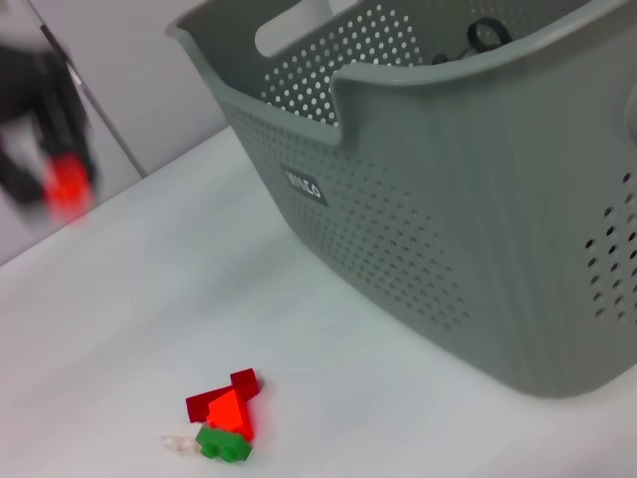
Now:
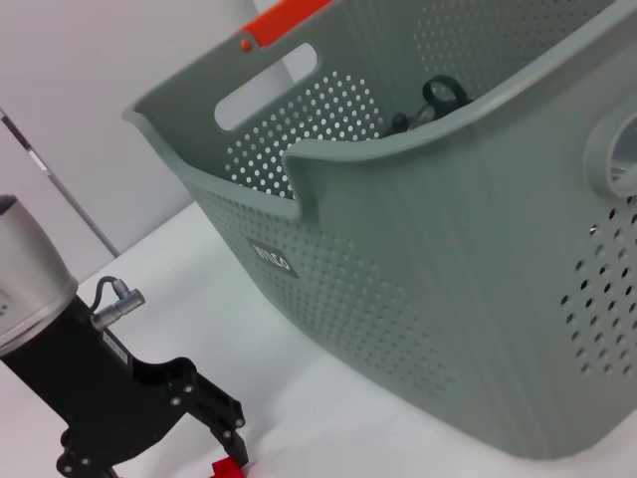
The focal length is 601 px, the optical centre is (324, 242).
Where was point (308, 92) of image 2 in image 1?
[350, 24]
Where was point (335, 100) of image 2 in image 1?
[377, 35]
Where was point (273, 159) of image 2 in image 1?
[308, 91]
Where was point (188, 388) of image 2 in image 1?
moved
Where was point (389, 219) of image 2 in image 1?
[430, 149]
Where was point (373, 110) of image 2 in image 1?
[414, 48]
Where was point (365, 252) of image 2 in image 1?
[400, 182]
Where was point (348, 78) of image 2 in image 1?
[392, 13]
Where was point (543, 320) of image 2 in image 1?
[567, 261]
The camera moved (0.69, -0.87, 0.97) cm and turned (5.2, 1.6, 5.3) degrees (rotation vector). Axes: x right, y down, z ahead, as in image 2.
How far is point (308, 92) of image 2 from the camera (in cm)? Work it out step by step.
In image 1: (350, 24)
Lens distortion: small
With the camera's turn undone = (350, 24) rotated by (-5.2, -1.6, -5.3) degrees = (316, 83)
Disparity in y = 83 - 92 = -9 px, too small to triangulate
Depth ≈ 52.1 cm
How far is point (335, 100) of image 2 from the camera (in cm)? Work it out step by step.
In image 1: (377, 35)
Lens distortion: small
With the camera's turn undone = (377, 35) rotated by (-5.2, -1.6, -5.3) degrees = (343, 91)
Disparity in y = 91 - 100 = -9 px, too small to triangulate
Depth ≈ 53.2 cm
